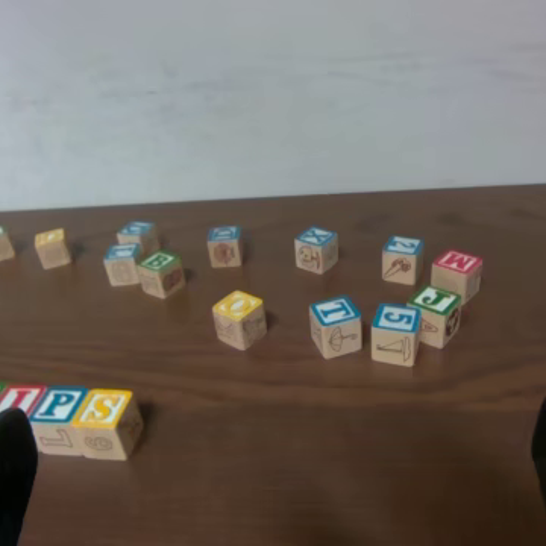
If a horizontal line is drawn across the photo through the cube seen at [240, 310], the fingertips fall below it.
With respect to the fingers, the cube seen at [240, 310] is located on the left.
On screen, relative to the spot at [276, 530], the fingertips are higher.
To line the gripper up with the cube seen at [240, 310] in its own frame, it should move 3 cm left and 11 cm down.
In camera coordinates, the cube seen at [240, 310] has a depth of 37 cm.
